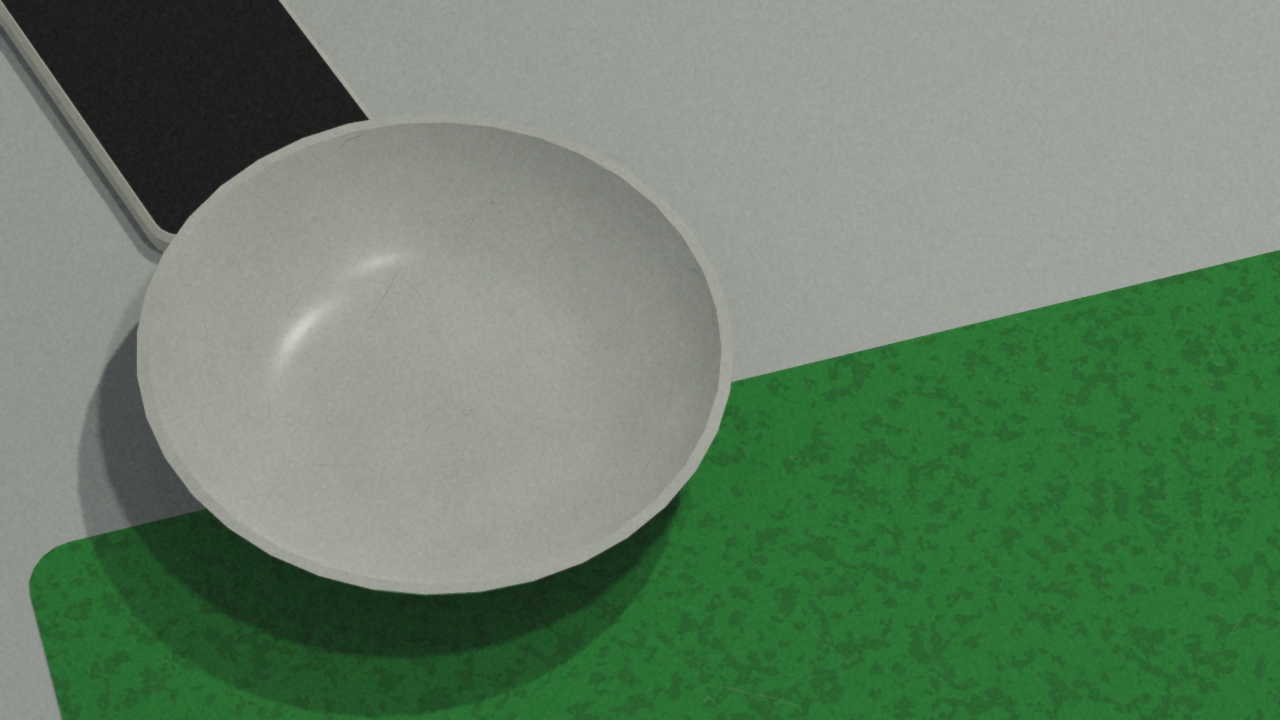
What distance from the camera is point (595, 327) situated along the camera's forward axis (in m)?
0.861

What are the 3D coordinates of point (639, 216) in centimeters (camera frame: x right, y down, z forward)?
(0.0, -3.7, 85.9)

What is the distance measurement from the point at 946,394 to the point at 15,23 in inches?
10.85

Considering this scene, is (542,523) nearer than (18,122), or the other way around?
(542,523)

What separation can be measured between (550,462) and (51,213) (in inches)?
6.13

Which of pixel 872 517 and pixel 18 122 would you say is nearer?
pixel 872 517

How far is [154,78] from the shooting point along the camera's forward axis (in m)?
0.903

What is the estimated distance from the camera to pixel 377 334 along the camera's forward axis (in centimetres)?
86.1

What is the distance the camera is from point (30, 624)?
2.656 ft

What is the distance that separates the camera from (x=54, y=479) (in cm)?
83.5

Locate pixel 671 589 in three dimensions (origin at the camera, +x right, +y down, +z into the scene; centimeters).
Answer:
(0.8, 5.7, 82.4)

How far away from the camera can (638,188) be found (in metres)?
0.858

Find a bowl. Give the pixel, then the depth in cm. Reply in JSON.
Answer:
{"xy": [434, 354], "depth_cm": 85.8}

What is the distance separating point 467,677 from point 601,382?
91 millimetres

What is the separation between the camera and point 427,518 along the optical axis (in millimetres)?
828

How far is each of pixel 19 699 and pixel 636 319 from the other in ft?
0.604

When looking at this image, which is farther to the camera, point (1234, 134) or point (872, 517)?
point (1234, 134)

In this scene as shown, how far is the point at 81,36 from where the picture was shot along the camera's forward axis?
91.1 cm
